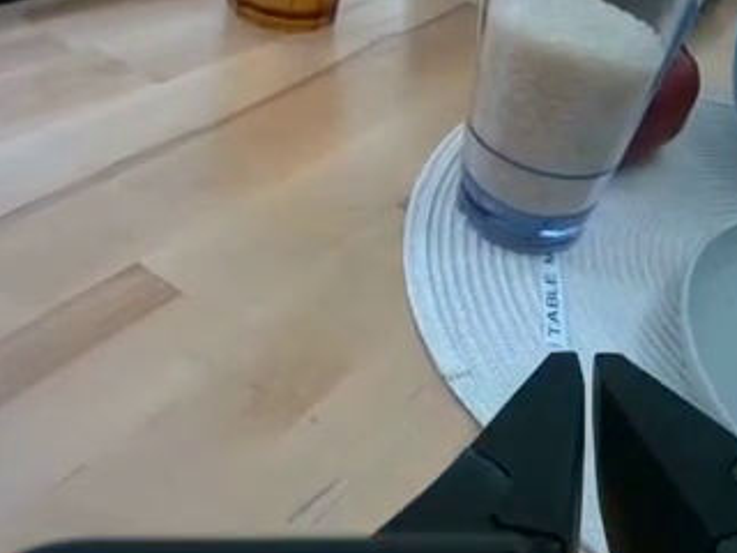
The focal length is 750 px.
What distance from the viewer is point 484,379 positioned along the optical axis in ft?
0.863

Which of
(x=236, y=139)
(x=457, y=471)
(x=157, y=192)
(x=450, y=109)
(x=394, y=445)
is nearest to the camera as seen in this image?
(x=457, y=471)

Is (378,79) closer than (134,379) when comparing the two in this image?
No

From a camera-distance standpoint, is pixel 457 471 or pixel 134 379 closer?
pixel 457 471

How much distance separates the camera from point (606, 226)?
338 mm

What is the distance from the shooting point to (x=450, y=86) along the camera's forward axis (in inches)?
16.31

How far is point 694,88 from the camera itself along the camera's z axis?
1.166ft

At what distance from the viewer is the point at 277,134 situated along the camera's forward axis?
1.173ft

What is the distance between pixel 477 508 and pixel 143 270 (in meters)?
0.240

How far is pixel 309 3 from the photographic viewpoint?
1.402 ft

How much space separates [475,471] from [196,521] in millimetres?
167

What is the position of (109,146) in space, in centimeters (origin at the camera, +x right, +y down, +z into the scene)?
(-10.5, -5.4, 33.5)

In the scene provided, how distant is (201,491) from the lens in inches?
8.84

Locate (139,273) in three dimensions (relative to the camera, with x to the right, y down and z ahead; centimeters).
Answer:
(-7.8, -0.2, 28.3)

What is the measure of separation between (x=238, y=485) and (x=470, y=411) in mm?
76

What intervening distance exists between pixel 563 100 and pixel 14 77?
246 millimetres

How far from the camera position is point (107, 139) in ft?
1.110

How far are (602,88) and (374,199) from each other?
0.379 ft

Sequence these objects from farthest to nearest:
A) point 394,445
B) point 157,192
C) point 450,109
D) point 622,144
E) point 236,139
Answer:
point 450,109
point 236,139
point 157,192
point 622,144
point 394,445

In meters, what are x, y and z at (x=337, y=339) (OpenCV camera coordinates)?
(-0.010, 0.022, 0.270)

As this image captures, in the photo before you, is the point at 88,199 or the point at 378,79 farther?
the point at 378,79

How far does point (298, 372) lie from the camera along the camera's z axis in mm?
258

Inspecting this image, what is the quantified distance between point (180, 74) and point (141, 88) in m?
0.022
